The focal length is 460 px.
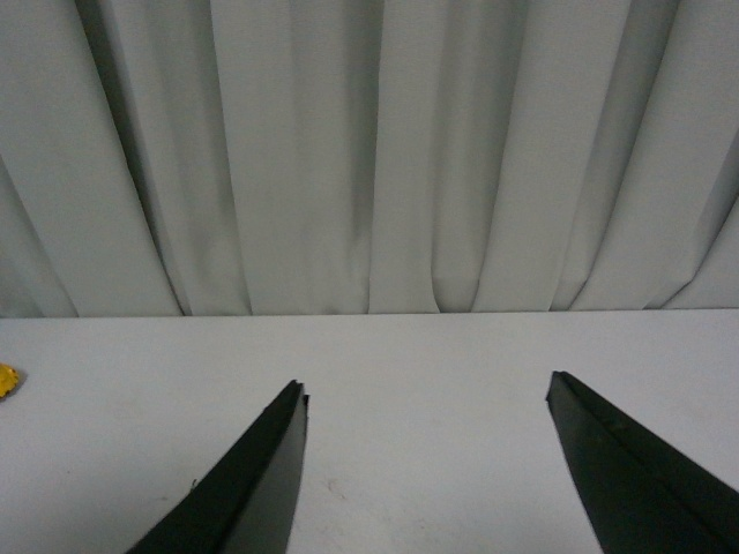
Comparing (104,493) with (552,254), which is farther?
(552,254)

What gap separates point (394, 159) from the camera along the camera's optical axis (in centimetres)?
44.0

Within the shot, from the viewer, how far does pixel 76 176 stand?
457mm

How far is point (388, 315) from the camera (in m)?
0.585

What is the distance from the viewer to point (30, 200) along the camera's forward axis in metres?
0.472

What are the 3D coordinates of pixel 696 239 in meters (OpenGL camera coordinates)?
(0.375, 0.049, -0.522)

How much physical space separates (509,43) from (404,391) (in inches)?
13.52

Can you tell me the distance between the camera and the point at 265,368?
50.2cm

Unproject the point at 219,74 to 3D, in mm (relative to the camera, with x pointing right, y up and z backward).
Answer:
(-131, 181, -398)

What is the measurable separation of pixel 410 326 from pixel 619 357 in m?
0.239

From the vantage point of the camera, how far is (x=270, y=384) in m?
0.481

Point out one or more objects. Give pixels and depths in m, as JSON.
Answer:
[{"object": "toy", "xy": [5, 380], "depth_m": 0.465}]

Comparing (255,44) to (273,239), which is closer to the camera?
(255,44)

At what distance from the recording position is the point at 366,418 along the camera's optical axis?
1.445 ft

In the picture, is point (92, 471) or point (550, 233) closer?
point (92, 471)

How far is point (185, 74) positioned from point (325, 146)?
14.0cm

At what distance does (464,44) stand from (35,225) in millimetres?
476

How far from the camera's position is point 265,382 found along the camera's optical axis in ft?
1.585
